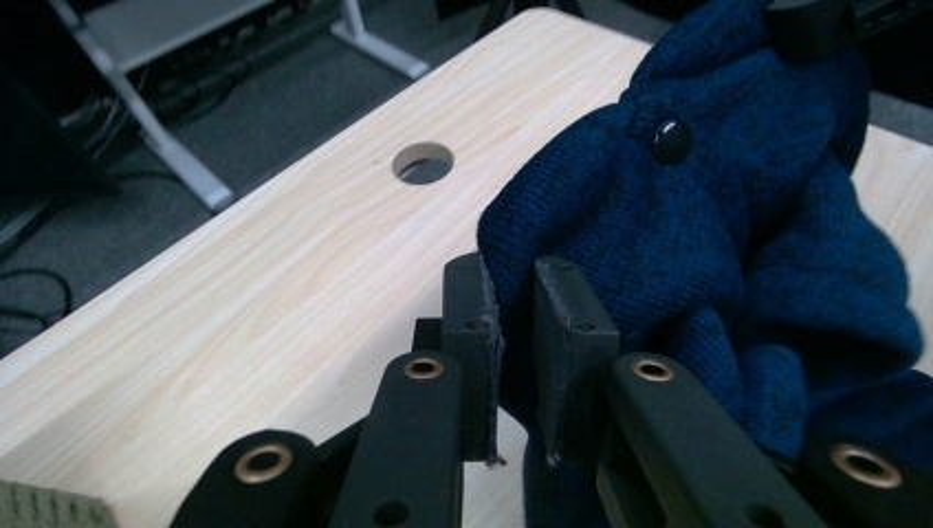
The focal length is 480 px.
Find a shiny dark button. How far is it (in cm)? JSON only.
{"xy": [672, 137], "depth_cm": 11.4}
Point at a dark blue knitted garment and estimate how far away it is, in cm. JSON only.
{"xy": [736, 238], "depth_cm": 13.2}
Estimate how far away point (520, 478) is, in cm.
24.2
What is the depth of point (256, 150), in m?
1.56
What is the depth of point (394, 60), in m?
1.75
